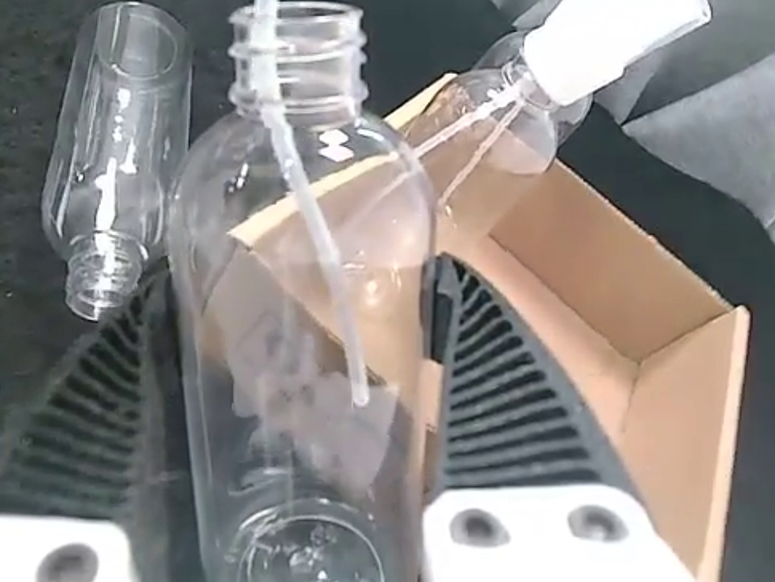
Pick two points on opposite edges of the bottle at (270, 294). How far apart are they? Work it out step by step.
Real size ≈ 4.3 cm
Edges: (176, 294), (424, 294)
Size in pixels = 424 − 176 = 248 px
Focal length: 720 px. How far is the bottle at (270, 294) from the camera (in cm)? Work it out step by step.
Depth = focal length × real size ÷ size in pixels = 720 × 4.3 ÷ 248 = 12.5 cm
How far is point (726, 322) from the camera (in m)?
0.278
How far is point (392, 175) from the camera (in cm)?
12.1
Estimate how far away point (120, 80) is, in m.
0.232
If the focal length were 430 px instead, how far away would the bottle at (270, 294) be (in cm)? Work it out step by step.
Depth = focal length × real size ÷ size in pixels = 430 × 4.3 ÷ 248 = 7.5 cm
